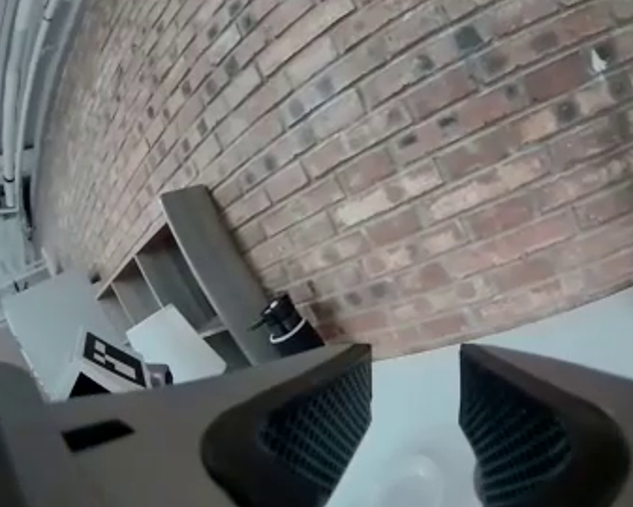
Q1. distance from the point at x=429, y=141 to the point at x=494, y=160 in centimeters? Round it.
A1. 11 centimeters

Q2. Find the depth of the point at x=429, y=141. (in centimeters) Round it.
A2. 42 centimeters

Q3. From the camera's viewpoint, is the point at x=171, y=72 closer in than the point at x=310, y=154?
A3. Nope

Q4. What's the camera's distance to the point at x=590, y=293 in centimeters? Round it.
A4. 36 centimeters

Q5. Camera-to-point at x=401, y=102 range in centimeters? Round it.
A5. 41 centimeters

Q6. Distance, the point at x=590, y=293 to the point at x=401, y=102 in centimeters? Round it.
A6. 49 centimeters

